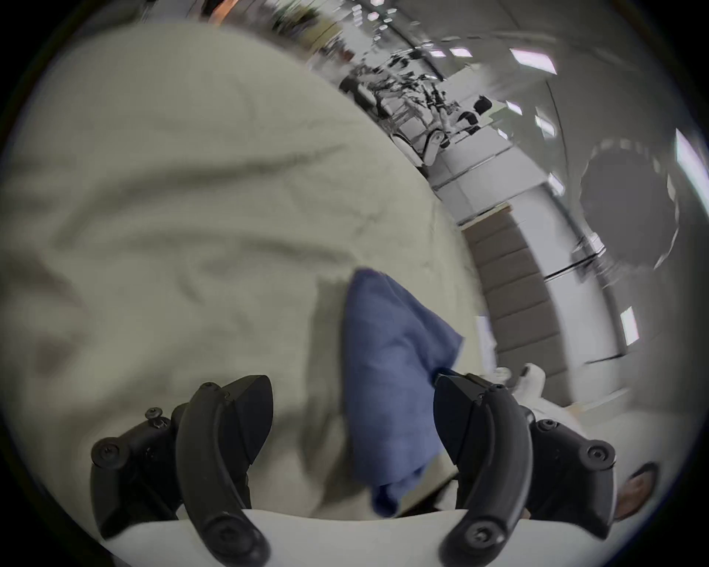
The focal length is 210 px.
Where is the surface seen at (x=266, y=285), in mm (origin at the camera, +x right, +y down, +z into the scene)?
(-62, 1, 137)

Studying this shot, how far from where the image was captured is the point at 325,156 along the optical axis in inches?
10.52

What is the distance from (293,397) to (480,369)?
0.613 metres

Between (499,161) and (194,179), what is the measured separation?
3754 mm

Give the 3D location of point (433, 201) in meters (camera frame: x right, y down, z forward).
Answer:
(0.324, -0.344, 0.786)

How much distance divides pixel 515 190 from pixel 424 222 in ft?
8.741

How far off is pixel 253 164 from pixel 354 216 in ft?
0.458

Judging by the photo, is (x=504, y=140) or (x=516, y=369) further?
(x=504, y=140)

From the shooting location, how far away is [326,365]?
0.497 feet

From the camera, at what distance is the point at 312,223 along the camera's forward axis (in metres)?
0.196

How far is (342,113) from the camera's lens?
1.444 ft

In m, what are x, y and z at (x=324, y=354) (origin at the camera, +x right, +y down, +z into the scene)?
(-0.024, 0.053, 0.153)

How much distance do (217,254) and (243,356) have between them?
6.7cm

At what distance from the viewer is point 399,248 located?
0.327 meters

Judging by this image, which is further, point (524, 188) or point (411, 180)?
point (524, 188)

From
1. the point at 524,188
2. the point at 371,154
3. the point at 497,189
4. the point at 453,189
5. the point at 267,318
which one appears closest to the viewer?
the point at 267,318

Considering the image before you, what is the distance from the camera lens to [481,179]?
255.4 cm

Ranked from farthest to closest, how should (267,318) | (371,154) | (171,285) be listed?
1. (371,154)
2. (267,318)
3. (171,285)

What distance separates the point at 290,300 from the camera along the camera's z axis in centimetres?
14.8

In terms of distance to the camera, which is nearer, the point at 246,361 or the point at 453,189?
the point at 246,361

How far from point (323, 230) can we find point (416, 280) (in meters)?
0.192

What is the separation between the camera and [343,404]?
149 millimetres

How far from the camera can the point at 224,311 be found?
10.9cm
